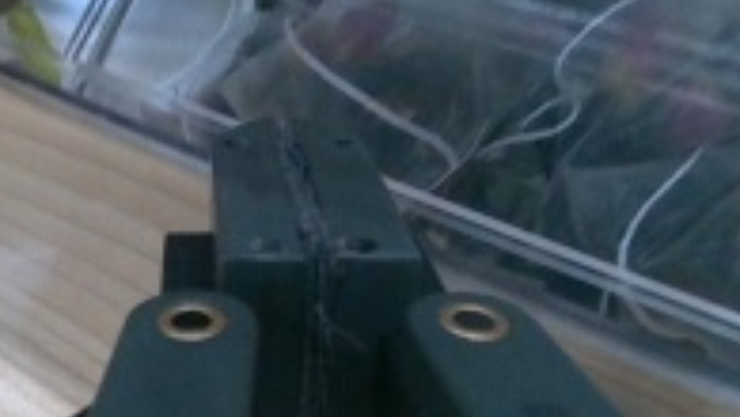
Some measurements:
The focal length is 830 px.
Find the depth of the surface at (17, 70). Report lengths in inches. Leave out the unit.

6

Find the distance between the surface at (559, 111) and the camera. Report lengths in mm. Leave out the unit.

149

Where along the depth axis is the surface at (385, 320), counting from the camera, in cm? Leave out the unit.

8

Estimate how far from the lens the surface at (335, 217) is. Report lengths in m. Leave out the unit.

0.09

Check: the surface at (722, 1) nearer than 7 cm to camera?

no

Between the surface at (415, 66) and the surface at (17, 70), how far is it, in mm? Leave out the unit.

72

